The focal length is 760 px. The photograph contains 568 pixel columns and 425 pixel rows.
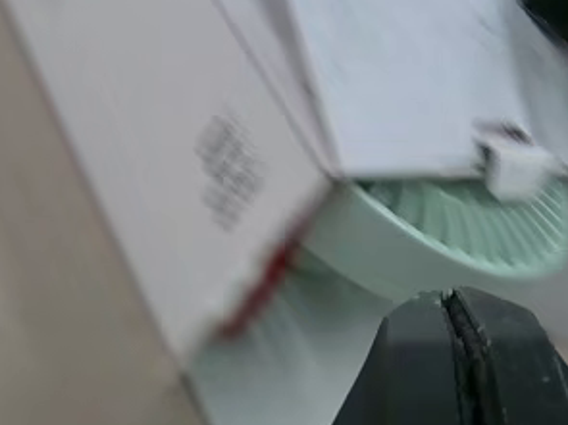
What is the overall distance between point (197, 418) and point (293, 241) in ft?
0.17

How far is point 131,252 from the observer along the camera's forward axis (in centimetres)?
23.2

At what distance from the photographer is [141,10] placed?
0.744ft

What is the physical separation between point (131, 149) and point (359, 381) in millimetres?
170

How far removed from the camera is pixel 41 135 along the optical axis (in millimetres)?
240

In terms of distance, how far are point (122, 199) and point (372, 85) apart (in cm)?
8.3

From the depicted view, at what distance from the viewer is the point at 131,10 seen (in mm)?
231

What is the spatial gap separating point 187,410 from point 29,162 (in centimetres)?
8.6

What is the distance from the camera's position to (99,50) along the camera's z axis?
0.798 feet

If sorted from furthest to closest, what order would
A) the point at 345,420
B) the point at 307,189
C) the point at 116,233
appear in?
the point at 116,233 → the point at 307,189 → the point at 345,420

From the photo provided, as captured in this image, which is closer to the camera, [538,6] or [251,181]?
[251,181]

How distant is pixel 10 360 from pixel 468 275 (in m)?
0.12

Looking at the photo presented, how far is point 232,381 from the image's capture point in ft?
0.69

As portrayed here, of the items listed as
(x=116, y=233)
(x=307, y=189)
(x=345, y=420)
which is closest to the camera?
(x=345, y=420)

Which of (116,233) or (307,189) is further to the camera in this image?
(116,233)

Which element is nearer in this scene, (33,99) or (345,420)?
(345,420)

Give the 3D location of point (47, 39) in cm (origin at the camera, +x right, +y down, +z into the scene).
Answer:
(-7.4, -5.5, 26.4)

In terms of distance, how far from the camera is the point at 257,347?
0.732 feet

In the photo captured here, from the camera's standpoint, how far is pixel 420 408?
0.07 m

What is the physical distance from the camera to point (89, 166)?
0.811 feet

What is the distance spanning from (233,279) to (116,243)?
0.05 m

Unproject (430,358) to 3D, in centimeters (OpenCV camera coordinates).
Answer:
(1.4, 1.4, 7.2)

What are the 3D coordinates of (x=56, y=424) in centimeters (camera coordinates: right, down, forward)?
(-5.1, 4.8, 18.0)
